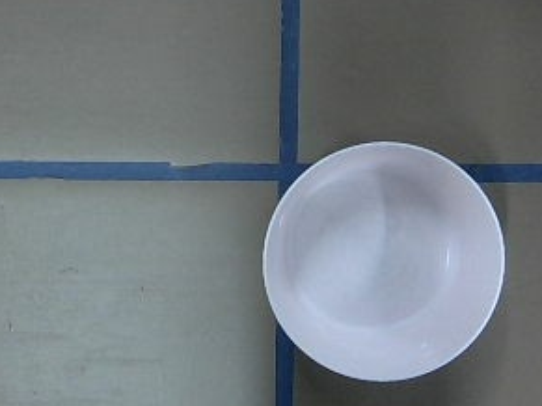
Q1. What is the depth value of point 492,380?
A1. About 48.5 centimeters

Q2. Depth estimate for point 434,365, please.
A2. About 43.7 centimeters

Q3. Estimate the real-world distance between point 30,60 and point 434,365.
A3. About 26.5 centimeters

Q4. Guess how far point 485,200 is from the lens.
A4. About 43.0 centimeters

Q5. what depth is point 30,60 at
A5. About 46.0 centimeters

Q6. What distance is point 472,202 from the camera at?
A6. About 43.7 centimeters

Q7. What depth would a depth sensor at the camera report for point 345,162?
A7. About 44.5 centimeters

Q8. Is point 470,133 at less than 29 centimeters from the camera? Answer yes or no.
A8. No

